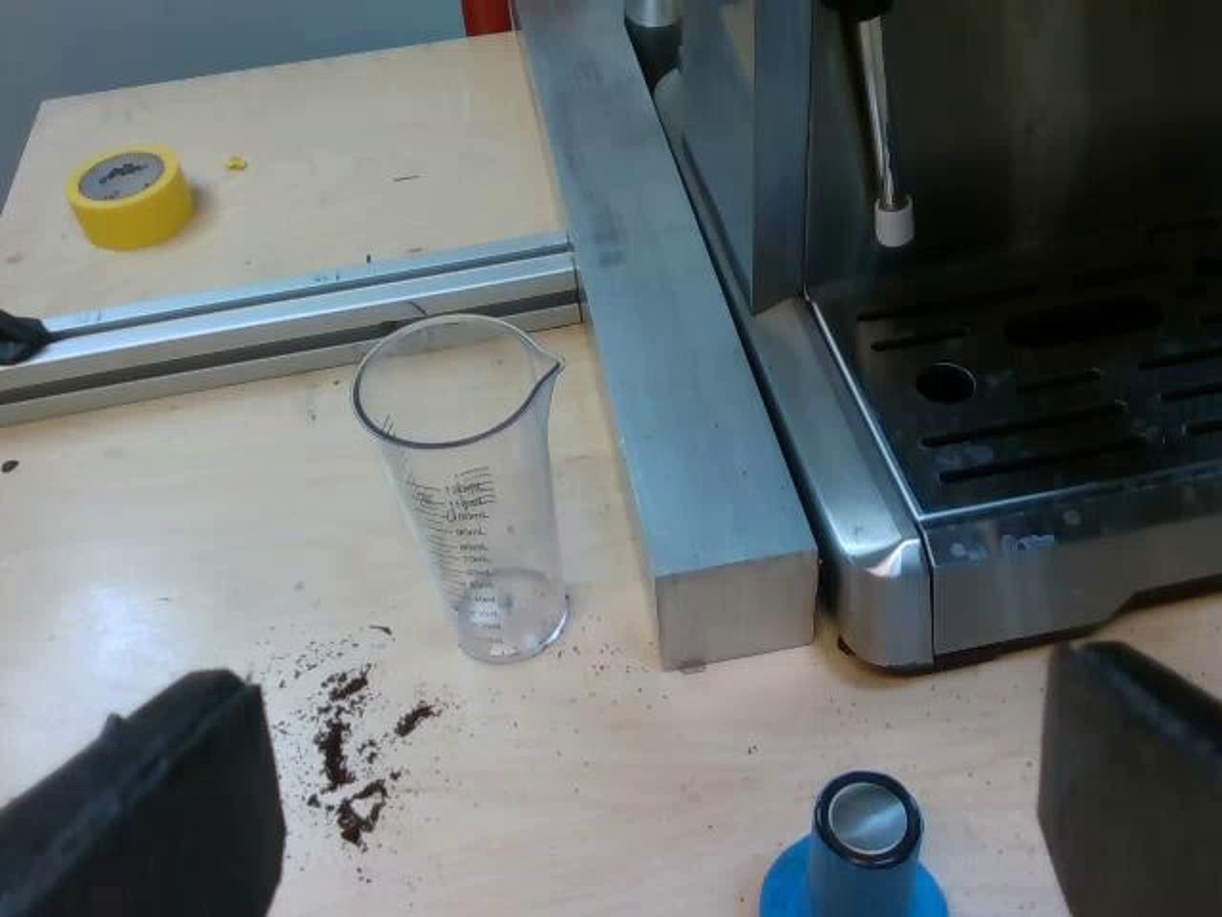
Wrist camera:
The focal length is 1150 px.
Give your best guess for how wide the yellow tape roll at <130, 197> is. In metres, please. Around 0.06 metres across.
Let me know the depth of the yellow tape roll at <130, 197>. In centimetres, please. Around 57 centimetres.
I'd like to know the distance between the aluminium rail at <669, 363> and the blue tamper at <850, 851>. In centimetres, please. Just about 20 centimetres.
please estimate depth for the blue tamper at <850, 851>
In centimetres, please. It's 26 centimetres away.
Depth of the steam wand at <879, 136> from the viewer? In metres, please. It's roughly 0.37 metres from the lens.
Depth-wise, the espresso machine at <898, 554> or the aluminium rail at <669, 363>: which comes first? That would be the espresso machine.
